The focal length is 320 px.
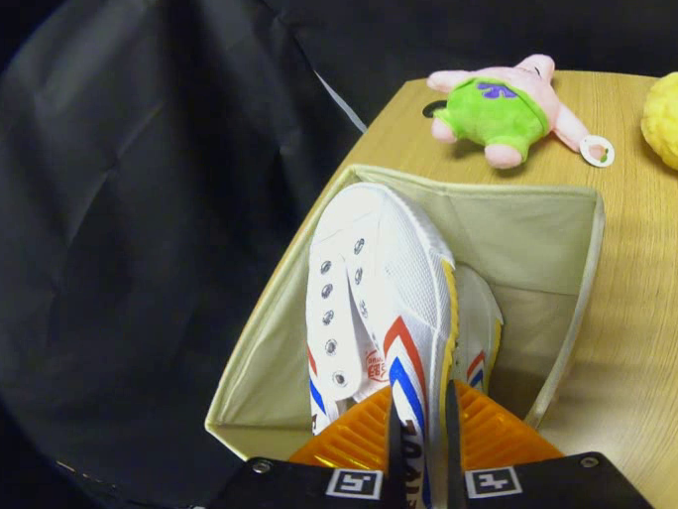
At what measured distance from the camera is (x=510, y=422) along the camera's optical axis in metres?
0.090

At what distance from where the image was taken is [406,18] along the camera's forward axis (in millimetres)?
591

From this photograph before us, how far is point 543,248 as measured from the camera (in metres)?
0.219

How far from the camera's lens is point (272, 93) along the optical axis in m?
0.842

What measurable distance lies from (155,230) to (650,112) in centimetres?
102.1

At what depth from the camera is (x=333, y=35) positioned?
0.747 meters

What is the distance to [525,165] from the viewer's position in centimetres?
38.4

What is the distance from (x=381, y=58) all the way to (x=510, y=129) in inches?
25.24

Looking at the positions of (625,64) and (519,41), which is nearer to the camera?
(625,64)

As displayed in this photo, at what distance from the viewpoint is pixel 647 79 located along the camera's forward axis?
30.8 cm

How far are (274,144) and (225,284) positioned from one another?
0.495 meters

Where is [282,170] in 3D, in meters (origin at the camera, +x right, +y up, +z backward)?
(-0.186, 0.296, -0.983)

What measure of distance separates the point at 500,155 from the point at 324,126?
0.766 metres

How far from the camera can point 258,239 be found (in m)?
0.988

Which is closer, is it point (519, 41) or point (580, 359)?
point (580, 359)

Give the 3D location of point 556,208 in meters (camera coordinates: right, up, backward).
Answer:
(0.137, 0.034, -0.173)

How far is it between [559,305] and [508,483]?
275mm

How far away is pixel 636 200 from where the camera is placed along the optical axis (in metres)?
0.257

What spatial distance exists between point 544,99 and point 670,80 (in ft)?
0.641

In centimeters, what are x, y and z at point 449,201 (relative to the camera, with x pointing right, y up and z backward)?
(8.2, 4.6, -23.3)

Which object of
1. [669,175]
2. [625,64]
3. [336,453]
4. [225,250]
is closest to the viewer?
[336,453]

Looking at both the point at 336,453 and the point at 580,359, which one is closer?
the point at 336,453

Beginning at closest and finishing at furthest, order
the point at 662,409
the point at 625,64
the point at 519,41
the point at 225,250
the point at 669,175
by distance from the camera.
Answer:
the point at 662,409, the point at 669,175, the point at 625,64, the point at 519,41, the point at 225,250
